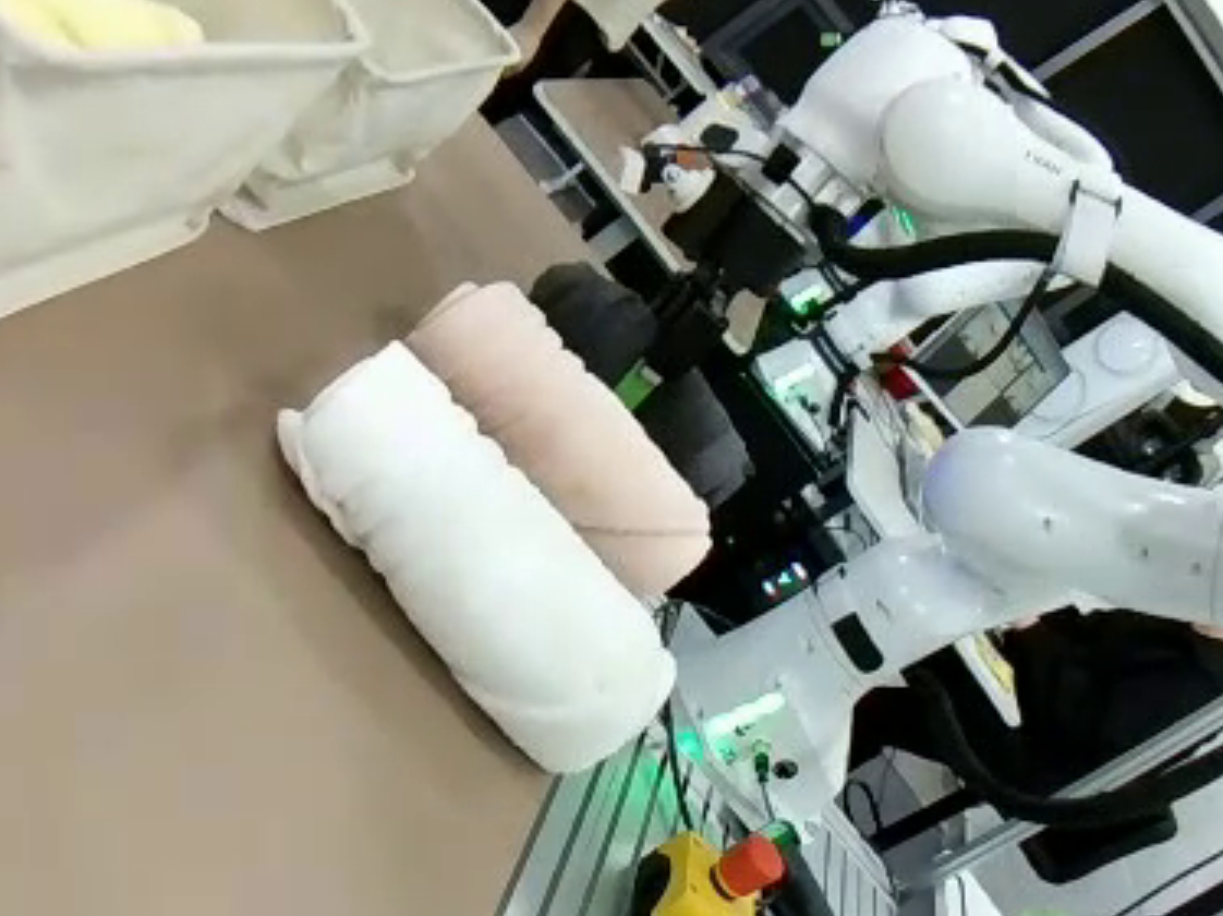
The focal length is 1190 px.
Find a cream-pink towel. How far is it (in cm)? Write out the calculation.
Pixel: (560, 426)
Endpoints: (446, 299), (688, 569)
Apparent size = sqrt((688 - 446)^2 + (569 - 299)^2) = 363 px
True size: about 21.0 cm
Distance = focal length * true size / apparent size = 1190 * 21.0 / 363 = 68.8 cm
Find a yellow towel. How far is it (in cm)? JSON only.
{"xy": [109, 11], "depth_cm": 44.8}
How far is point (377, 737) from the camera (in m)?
0.472
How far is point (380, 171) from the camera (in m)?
0.744
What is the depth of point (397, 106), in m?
0.615
